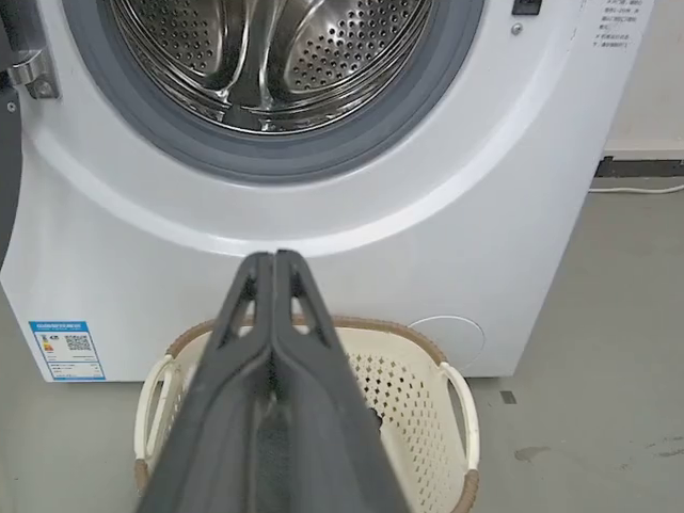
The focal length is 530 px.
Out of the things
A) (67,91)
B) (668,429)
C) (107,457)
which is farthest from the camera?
(668,429)

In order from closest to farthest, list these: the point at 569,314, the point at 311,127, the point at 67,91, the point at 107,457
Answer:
1. the point at 67,91
2. the point at 311,127
3. the point at 107,457
4. the point at 569,314

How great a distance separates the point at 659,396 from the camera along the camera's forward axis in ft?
2.40

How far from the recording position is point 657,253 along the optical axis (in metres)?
0.97

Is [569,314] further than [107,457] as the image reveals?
Yes

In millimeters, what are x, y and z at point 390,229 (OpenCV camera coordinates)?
(46, -26, 533)

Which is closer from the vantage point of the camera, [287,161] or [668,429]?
[287,161]

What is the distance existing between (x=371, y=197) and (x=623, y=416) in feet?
1.50

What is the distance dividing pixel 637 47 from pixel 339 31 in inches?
16.39

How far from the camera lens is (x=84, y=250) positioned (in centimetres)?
51.2

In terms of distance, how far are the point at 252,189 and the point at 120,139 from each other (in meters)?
0.13

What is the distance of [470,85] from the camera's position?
465 millimetres

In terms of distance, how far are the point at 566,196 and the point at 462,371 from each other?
269mm

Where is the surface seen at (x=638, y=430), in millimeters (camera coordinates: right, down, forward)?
(366, 217, 686)

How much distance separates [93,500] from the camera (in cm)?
55.5

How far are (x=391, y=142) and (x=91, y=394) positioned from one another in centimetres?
50.3

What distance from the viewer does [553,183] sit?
1.678 feet

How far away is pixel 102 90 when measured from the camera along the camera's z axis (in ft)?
1.41

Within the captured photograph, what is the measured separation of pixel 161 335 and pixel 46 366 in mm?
163

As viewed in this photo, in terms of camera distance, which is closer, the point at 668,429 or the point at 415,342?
the point at 415,342

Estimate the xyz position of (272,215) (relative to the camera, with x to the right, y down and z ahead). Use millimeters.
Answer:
(-72, -40, 526)

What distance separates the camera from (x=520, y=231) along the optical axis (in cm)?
54.5

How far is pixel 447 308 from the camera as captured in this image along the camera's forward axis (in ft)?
1.99
